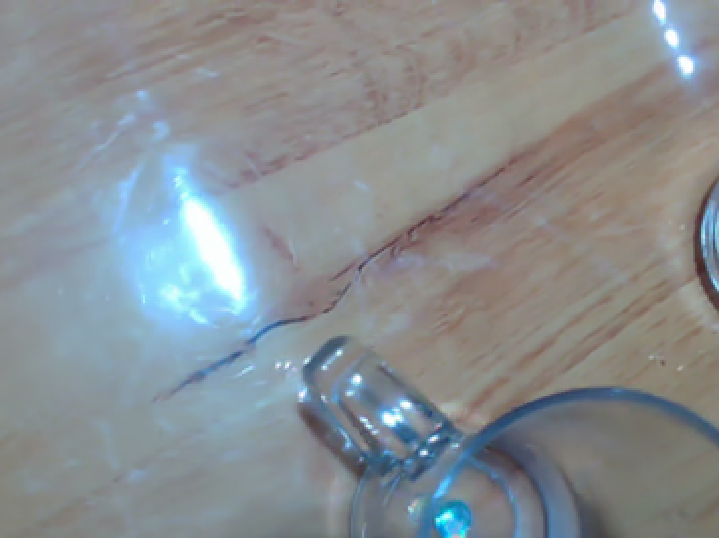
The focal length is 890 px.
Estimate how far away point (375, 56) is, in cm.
34.0
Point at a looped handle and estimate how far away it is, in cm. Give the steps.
Location: (387, 428)
Opposite edges: (307, 361), (418, 459)
Span in the image = √((418 - 307)² + (459 - 361)²) = 148 px
Physical span ≈ 5.5 cm
Depth = focal length · physical span / span in the image = 890 · 5.5 / 148 = 33.1 cm
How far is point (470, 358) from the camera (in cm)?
33.9
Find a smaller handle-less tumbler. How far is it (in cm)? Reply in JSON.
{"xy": [603, 473], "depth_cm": 32.2}
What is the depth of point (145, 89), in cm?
33.1
